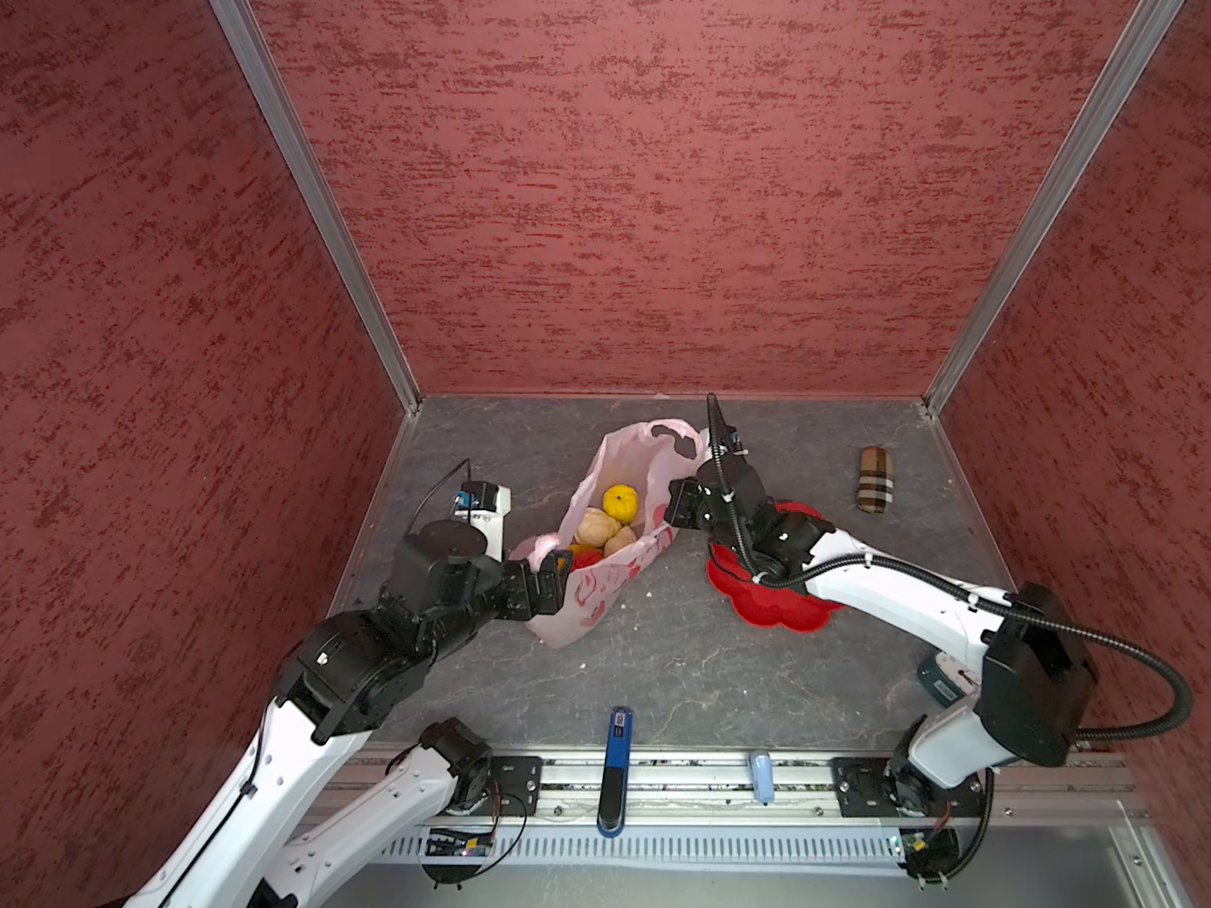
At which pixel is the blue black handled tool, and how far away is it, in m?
(622, 718), 0.781 m
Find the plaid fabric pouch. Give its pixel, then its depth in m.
(876, 483), 1.046 m
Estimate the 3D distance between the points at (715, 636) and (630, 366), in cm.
60.3
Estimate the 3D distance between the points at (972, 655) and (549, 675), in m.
0.608
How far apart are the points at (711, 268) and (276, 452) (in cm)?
77.8
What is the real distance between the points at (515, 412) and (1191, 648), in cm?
115.8
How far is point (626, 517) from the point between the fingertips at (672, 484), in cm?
19.1
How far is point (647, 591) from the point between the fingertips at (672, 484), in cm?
22.4
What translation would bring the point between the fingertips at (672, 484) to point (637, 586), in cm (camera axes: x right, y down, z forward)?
-5.5, 18.3, 11.7
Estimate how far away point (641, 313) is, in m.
1.094
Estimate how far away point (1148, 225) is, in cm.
74.8
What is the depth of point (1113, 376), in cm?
80.2
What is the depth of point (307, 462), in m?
0.900
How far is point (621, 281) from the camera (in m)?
1.038
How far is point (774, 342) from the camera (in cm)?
115.0
